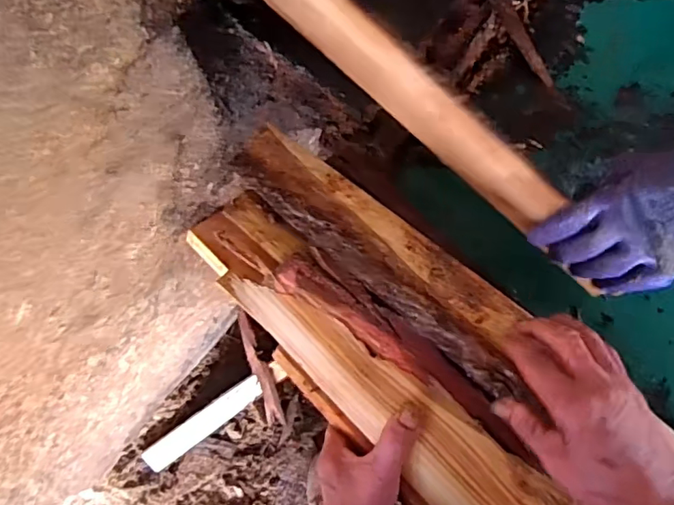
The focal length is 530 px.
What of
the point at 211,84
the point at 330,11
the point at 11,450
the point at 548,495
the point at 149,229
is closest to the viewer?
the point at 548,495

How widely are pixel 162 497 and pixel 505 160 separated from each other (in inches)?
44.00

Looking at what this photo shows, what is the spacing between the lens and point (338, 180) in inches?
18.48

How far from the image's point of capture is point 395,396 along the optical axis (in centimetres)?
42.7

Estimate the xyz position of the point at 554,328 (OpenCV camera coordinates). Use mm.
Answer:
(164, 57, 388)

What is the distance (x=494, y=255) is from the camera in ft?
1.762

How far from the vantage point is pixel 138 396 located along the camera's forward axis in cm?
105.2

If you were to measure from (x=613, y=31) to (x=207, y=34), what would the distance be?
0.446 metres

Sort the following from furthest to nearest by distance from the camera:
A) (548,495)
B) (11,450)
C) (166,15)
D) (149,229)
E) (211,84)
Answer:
(11,450), (149,229), (211,84), (166,15), (548,495)

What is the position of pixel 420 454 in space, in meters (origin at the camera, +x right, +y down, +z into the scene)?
(0.067, 0.160, 0.420)

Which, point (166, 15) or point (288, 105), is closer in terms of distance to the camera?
point (166, 15)

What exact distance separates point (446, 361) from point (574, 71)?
36.2cm

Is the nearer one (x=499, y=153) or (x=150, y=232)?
(x=499, y=153)

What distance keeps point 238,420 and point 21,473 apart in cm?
49.5

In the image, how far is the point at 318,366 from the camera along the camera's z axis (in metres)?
0.437

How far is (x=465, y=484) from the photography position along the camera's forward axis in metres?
0.413

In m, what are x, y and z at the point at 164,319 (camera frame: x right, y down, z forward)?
(-0.286, 0.111, 0.909)

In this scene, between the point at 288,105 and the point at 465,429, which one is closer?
the point at 465,429

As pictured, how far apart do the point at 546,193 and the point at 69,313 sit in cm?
53.9

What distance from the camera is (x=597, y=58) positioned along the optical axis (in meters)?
0.566

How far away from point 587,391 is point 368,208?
225mm

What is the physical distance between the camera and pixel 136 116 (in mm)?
505

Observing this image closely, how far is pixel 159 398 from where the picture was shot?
1160mm
